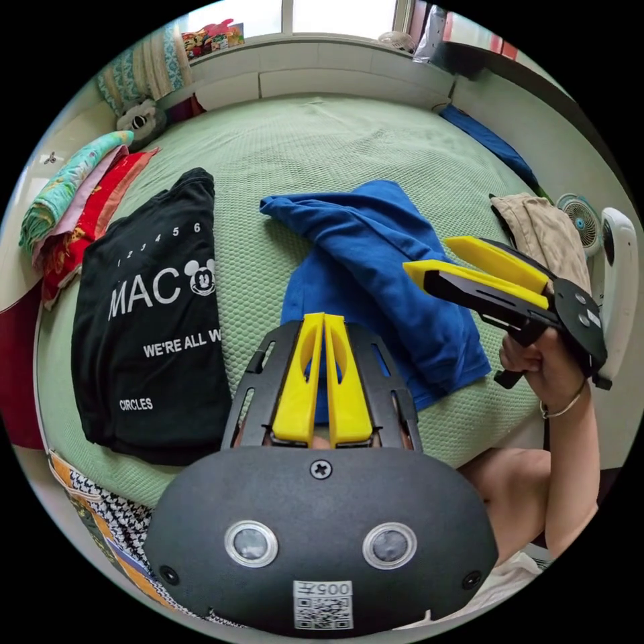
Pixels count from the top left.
[request] At what distance from the camera does the point at (173, 293) appear (m)? Digits only.
[reply] 0.191
[request] distance from camera to the point at (295, 174) (m)? Digits only.
[reply] 0.311
[request] Report the depth value at the point at (250, 266). [m] Digits only.
[reply] 0.248
